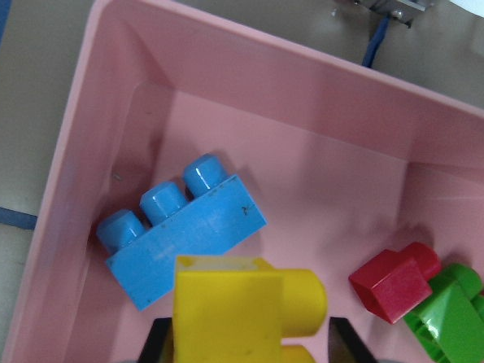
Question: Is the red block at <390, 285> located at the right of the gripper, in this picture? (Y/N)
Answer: Y

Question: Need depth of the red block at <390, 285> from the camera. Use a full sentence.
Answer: In camera coordinates, the red block at <390, 285> has a depth of 266 millimeters.

